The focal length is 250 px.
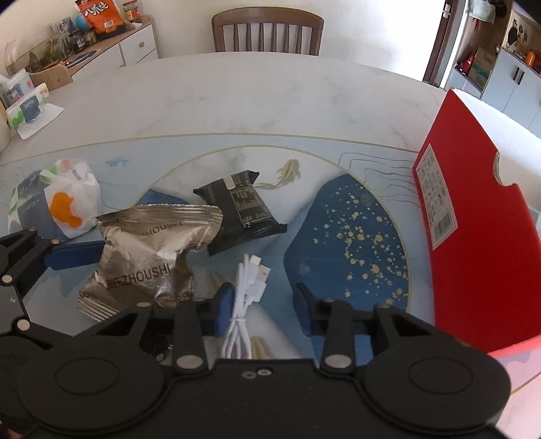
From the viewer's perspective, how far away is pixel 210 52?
0.916 meters

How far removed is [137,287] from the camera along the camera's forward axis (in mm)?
139

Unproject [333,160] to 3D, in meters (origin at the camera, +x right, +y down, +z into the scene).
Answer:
(0.070, -0.074, 0.246)

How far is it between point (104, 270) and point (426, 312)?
233 mm

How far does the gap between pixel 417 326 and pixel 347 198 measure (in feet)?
0.541

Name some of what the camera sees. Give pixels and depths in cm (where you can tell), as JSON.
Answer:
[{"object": "white plastic bag", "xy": [68, 202], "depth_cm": 17.1}, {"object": "crumpled silver snack bag", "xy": [152, 246], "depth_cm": 14.6}, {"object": "black snack pack", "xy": [240, 209], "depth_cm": 17.2}, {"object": "open red box", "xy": [473, 220], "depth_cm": 13.0}, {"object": "wooden chair", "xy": [267, 16], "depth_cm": 73.7}, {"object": "coiled white USB cable", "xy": [250, 280]}]

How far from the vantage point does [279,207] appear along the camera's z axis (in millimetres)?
213

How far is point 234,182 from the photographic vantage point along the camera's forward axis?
0.185 m

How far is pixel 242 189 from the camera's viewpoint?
0.592ft

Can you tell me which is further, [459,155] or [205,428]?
[459,155]

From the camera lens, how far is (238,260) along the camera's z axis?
0.186m

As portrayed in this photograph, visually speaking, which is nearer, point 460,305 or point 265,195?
point 460,305

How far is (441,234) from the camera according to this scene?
0.174 m

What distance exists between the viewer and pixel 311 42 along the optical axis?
0.807 metres

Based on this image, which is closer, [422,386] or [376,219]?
[422,386]

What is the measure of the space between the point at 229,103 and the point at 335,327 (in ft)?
1.026

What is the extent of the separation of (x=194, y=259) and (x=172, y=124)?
192 millimetres

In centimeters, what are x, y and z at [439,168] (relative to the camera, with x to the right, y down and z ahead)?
(15.7, -5.7, 18.3)
